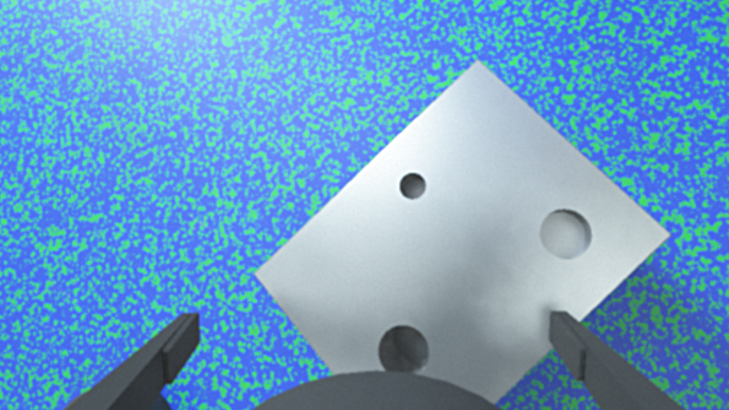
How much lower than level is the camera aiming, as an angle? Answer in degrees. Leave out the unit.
76
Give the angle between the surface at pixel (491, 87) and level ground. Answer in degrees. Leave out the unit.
0
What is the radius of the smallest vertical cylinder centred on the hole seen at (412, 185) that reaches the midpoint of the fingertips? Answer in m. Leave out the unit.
0.046
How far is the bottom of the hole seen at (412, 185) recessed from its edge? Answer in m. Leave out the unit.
0.016
